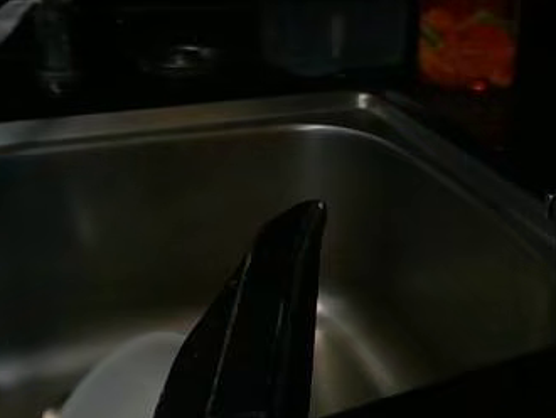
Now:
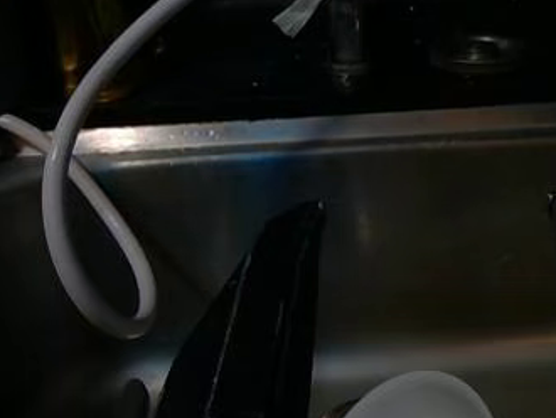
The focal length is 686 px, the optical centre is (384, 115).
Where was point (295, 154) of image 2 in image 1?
[6, 155]
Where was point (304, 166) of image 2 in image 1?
[16, 166]
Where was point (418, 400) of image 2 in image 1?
[143, 364]
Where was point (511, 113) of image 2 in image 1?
[213, 109]
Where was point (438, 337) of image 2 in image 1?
[161, 318]
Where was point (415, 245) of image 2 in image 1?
[132, 233]
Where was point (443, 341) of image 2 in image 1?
[166, 320]
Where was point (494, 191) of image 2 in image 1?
[202, 177]
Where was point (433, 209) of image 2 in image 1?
[148, 198]
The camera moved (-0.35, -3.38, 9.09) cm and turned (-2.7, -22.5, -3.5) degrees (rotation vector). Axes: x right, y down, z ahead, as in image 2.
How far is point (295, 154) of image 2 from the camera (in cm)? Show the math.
Match in image 1: (6, 155)
Lens distortion: small
With the camera's turn undone = (6, 155) rotated by (2.7, 22.5, 3.5) degrees = (307, 107)
Disparity in y = 107 − 154 = -47 px
Pixels from centre = 107 − 115 = -8 px
Depth = (focal length × move down − pixels from centre × move ahead) ÷ disparity = (686 × (-3.38) − (-8) × 9.09) ÷ (-47) = (-2318.68 − (-72.72)) ÷ (-47) = -2245.96 ÷ (-47) = 47.8 cm
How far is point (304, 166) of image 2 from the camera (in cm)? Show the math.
Match in image 1: (16, 166)
Lens distortion: small
With the camera's turn undone = (16, 166) rotated by (2.7, 22.5, 3.5) degrees = (314, 117)
Disparity in y = 117 − 166 = -49 px
Pixels from centre = 117 − 115 = 2 px
Depth = (focal length × move down − pixels from centre × move ahead) ÷ disparity = (686 × (-3.38) − 2 × 9.09) ÷ (-49) = (-2318.68 − 18.18) ÷ (-49) = -2336.86 ÷ (-49) = 47.7 cm
